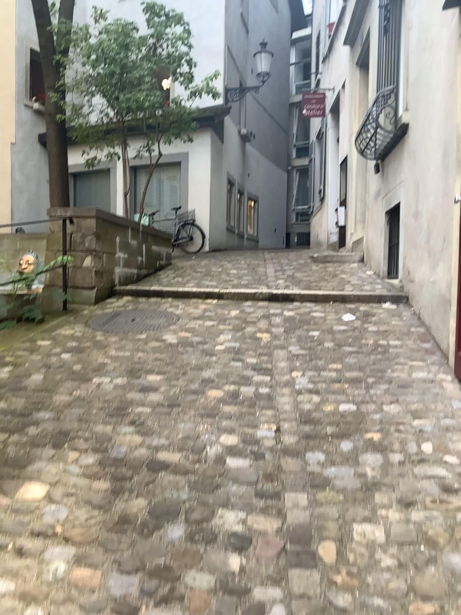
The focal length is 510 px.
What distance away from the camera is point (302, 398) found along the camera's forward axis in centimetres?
260

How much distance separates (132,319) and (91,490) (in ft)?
7.06

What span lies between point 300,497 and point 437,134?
3.01 metres

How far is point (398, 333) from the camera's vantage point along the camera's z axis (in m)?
3.55

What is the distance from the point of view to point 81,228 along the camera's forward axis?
4.63 metres

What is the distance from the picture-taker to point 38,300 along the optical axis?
4.32 m

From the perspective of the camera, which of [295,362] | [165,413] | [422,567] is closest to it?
[422,567]

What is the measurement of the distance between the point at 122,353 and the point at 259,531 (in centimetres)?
176

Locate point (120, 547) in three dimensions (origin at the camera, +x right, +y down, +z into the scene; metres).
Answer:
(-0.34, 0.76, 1.58)

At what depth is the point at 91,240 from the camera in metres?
4.63

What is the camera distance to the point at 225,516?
173 centimetres

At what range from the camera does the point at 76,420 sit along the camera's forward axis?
2334mm

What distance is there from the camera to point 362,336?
3.52m

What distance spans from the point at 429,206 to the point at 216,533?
320 cm

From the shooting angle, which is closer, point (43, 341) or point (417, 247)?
point (43, 341)

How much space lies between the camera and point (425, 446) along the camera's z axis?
2082mm

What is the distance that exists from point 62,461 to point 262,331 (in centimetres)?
191

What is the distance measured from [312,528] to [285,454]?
45 cm

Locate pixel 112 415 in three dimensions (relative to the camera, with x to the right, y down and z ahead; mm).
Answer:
(-544, 535, 2381)

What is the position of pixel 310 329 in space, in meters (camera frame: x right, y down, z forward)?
(0.58, 0.21, 3.71)

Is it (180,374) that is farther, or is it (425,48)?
(425,48)

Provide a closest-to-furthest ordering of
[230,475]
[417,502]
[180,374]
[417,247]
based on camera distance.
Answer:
[417,502] < [230,475] < [180,374] < [417,247]

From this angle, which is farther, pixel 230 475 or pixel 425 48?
pixel 425 48
